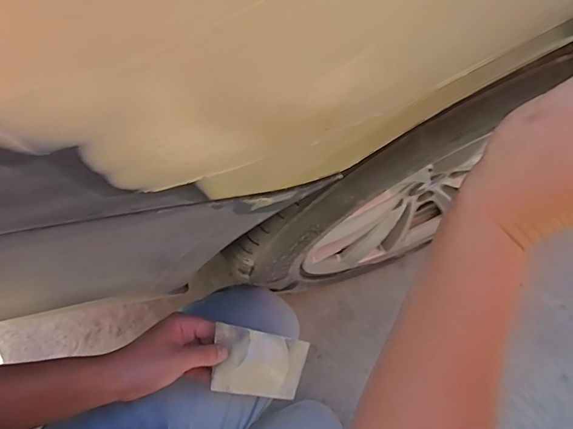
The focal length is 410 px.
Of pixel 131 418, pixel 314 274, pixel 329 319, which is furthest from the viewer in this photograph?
pixel 329 319

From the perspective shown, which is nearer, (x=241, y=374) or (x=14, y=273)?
(x=14, y=273)

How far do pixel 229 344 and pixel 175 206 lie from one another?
0.834ft

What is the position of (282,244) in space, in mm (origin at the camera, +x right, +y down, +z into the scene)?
(-5, 35, 478)

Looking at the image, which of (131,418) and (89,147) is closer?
(89,147)

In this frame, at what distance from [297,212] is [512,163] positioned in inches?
9.46

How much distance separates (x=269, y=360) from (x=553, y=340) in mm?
731

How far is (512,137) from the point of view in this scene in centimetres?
20.9

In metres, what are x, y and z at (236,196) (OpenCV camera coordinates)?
(-0.034, -0.012, 0.278)

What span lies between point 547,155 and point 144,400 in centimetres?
47.1

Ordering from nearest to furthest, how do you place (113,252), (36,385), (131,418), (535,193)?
(535,193) < (113,252) < (36,385) < (131,418)

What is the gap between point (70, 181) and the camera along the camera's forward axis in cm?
22.5

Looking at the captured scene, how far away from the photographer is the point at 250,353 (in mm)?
493

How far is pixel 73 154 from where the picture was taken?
0.208 metres

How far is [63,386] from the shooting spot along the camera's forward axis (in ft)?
1.345

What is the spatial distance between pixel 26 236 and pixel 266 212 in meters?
0.164

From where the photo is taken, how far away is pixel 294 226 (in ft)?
1.460

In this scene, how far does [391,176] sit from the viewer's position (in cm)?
41.0

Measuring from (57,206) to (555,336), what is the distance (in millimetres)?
1017

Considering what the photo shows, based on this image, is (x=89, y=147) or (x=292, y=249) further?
(x=292, y=249)

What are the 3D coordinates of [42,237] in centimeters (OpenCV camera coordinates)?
(-16.7, 1.6, 28.2)

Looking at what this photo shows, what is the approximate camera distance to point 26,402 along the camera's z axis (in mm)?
400

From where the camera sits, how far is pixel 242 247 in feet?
1.622
